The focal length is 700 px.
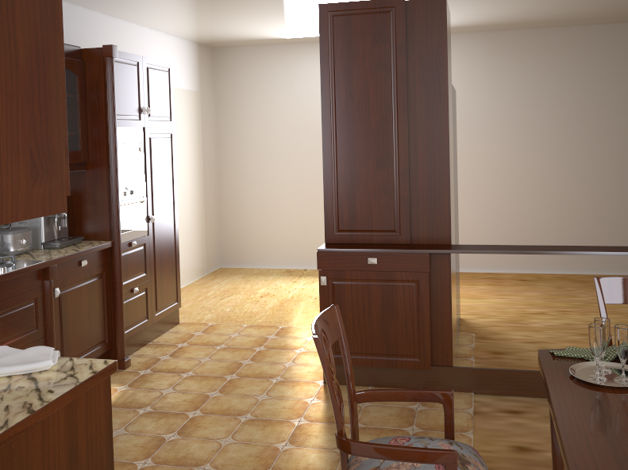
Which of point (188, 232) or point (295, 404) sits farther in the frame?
point (188, 232)

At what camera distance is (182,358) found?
15.4 feet

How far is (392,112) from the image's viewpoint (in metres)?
3.96

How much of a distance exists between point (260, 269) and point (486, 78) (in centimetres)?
313

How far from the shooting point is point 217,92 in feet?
25.2

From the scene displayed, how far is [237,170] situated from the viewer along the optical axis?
7757mm

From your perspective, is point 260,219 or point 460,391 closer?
point 460,391

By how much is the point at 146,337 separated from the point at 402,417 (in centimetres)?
212

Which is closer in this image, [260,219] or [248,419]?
[248,419]

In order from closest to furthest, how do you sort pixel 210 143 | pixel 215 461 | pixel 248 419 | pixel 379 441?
pixel 379 441, pixel 215 461, pixel 248 419, pixel 210 143

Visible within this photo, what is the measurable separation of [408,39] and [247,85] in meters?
3.95

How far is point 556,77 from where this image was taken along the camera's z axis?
6.87 meters

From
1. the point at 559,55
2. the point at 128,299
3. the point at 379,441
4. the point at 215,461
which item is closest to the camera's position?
the point at 379,441

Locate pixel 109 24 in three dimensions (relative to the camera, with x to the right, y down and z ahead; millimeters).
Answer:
(-1635, -1673, 5440)

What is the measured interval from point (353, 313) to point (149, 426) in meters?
1.23

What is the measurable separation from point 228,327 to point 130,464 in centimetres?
221

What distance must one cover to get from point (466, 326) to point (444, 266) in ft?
5.08

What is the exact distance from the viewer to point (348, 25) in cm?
394

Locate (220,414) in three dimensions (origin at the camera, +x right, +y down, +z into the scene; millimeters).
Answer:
(-488, 926, 3757)

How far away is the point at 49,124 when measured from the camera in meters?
1.71

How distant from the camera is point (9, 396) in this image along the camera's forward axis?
1.77 meters

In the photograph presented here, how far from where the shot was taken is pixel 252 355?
4.71m

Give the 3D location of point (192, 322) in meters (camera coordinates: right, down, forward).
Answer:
(-0.96, 0.68, 5.62)
